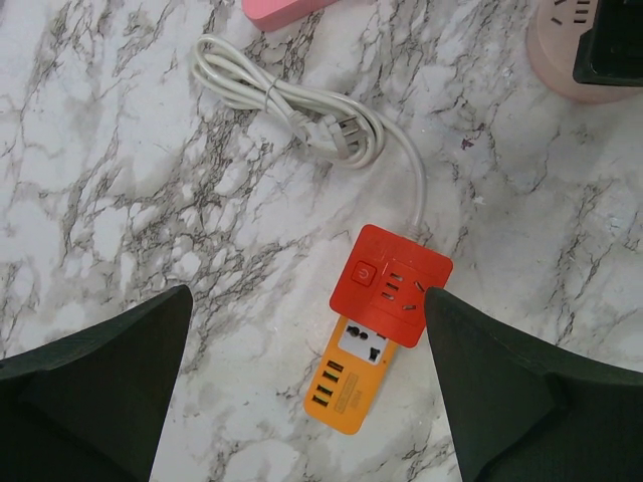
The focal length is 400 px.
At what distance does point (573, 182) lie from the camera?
294 mm

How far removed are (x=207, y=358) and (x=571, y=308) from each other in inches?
12.29

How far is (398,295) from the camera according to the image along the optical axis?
23.6 centimetres

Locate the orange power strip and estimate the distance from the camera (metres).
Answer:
[386,300], 0.238 metres

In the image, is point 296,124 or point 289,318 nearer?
point 296,124

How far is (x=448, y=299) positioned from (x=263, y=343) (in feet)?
0.85

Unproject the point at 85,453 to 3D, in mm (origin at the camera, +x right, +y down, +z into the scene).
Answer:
(-52, 45, 84)

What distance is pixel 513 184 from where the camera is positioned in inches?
11.96

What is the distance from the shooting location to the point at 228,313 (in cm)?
36.5

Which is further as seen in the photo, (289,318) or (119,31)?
(119,31)

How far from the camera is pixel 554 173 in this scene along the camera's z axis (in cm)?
29.7

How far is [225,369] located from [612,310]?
1.057 feet

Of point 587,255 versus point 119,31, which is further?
point 119,31

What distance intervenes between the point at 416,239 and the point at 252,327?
166 mm

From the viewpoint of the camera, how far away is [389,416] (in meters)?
0.33

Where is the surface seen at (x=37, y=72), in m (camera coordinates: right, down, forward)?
(-0.310, -0.187, 0.420)

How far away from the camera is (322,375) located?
0.31 m

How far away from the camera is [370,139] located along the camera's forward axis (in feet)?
1.02
